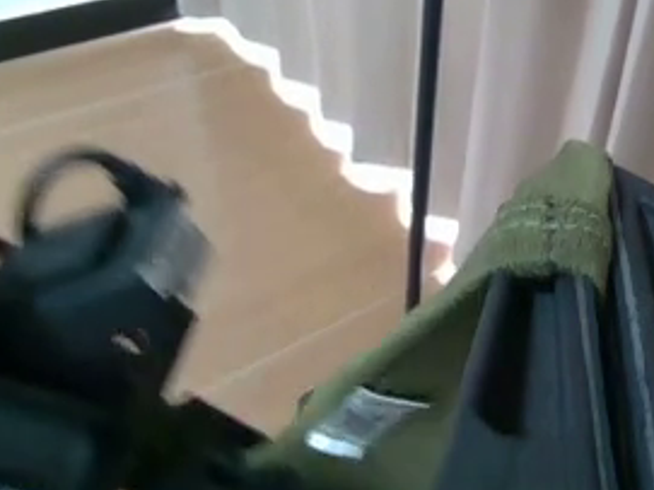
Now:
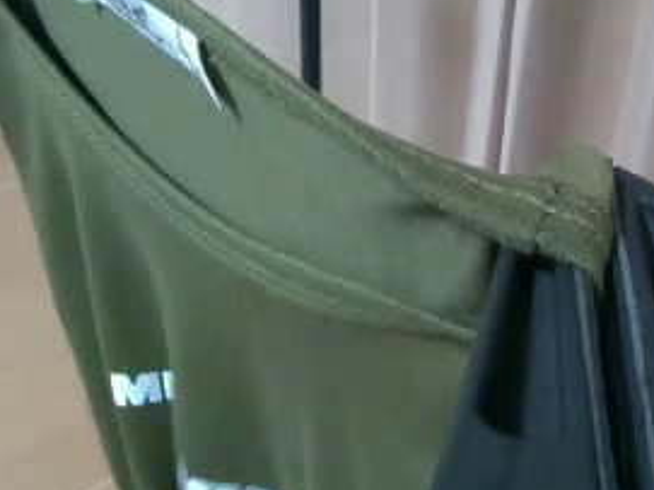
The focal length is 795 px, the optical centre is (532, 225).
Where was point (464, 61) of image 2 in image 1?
out of view
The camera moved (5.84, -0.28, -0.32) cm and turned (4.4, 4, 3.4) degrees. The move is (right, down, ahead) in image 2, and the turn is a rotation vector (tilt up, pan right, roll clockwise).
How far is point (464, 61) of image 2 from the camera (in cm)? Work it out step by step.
Same point in image 1: out of view, so can't triangulate
Estimated depth ≈ 85.8 cm
